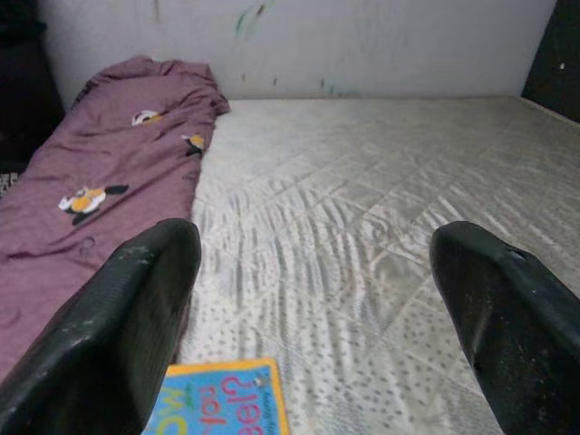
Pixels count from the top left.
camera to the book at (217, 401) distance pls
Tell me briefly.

Relative to the camera, the book at (217, 401) sits at a depth of 0.429 meters.

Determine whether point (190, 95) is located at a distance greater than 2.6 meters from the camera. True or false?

False.

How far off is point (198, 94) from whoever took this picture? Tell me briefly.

From where the picture was taken, point (198, 94) is about 1.171 meters away.

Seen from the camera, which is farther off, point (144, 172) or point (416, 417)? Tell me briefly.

Of point (144, 172) and point (416, 417), the camera is farther from point (144, 172).

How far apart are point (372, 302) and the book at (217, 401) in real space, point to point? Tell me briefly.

The straight-line distance between point (372, 302) and the book at (217, 401) is 0.266 meters.

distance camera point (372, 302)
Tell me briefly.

The z-distance from the camera to point (372, 302) is 0.570 meters.

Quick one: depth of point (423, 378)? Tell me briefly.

Relative to the camera, point (423, 378) sits at a depth of 0.467 meters.

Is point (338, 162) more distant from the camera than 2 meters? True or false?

False.

